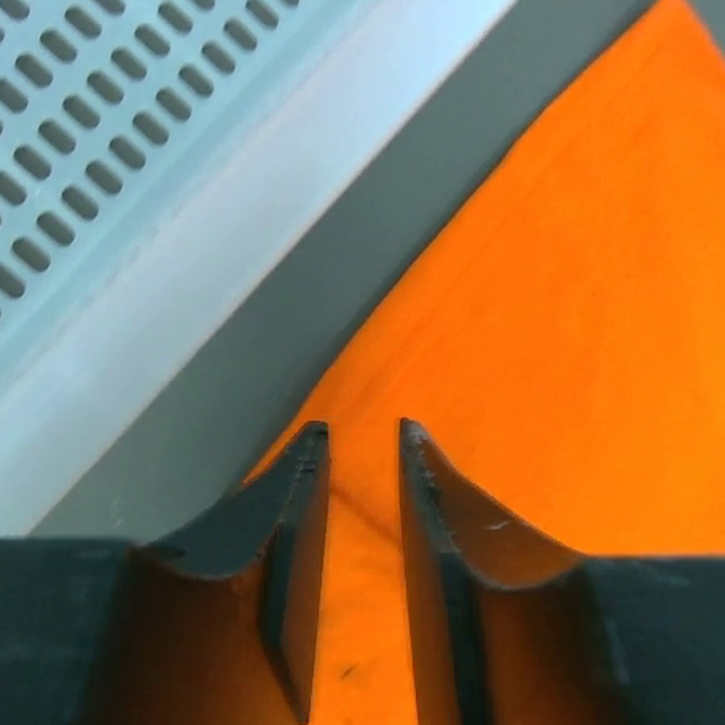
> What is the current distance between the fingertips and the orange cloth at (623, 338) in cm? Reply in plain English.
The gap is 11.5cm.
